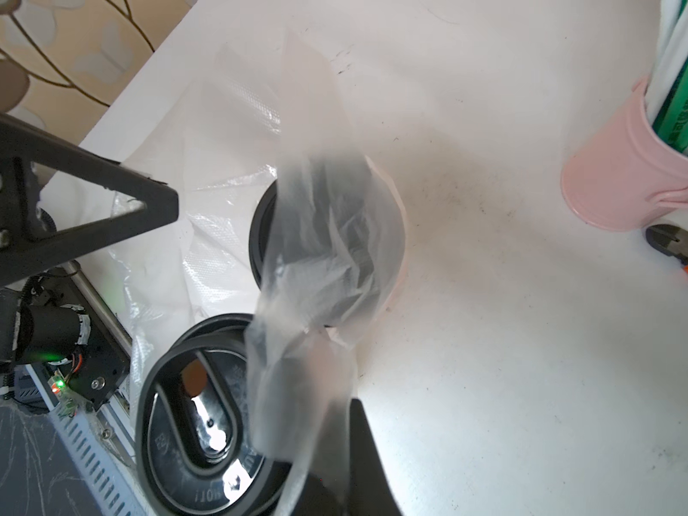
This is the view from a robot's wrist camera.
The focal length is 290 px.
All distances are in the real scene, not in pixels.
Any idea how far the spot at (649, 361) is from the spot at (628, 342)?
roughly 2.0 cm
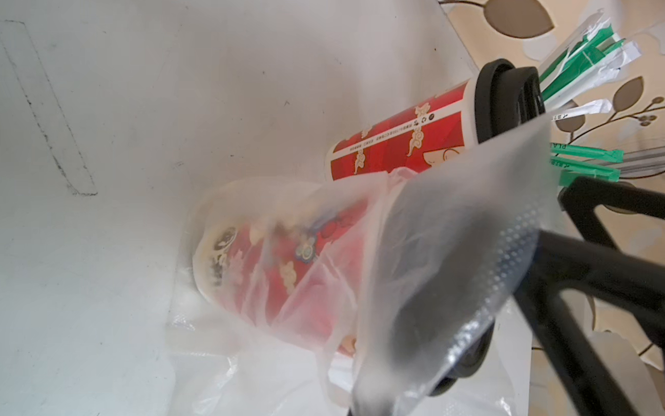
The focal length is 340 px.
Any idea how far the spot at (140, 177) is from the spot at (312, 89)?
roughly 16.7 cm
